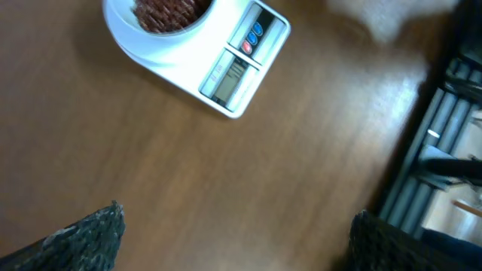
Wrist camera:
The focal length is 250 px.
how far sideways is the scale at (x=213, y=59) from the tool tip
3.6 cm left
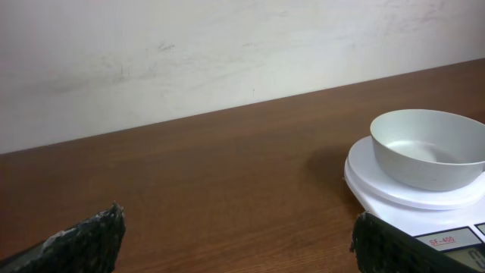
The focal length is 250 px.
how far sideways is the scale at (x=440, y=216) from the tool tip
20.5 cm right
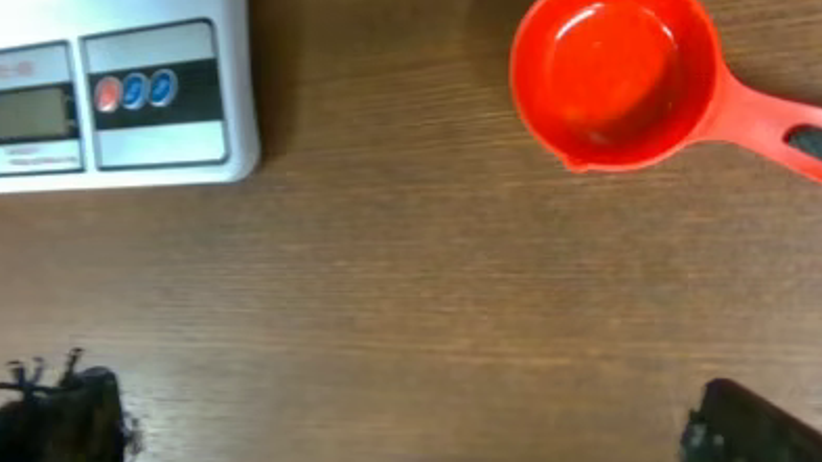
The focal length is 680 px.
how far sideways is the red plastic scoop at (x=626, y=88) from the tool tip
6.6 cm right
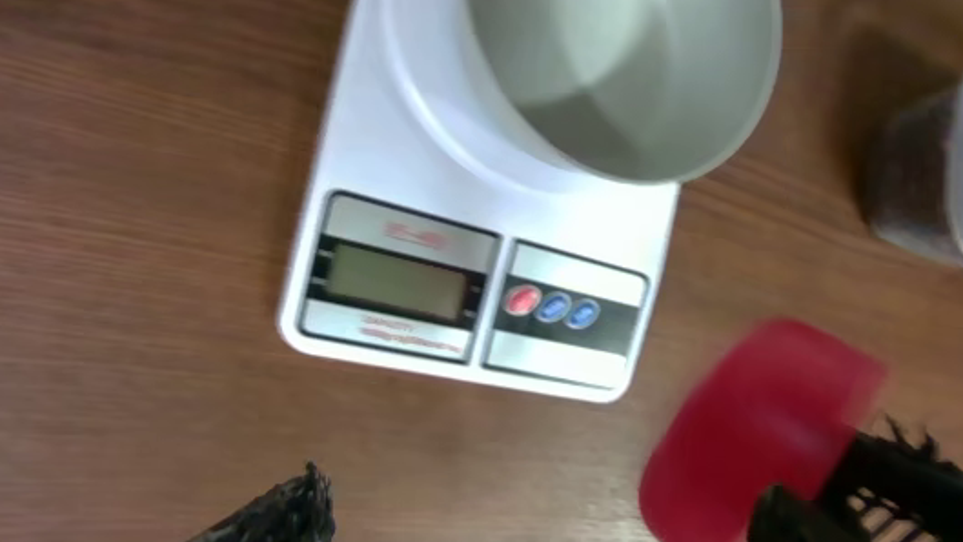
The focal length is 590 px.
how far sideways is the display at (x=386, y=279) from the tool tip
6.3 cm left
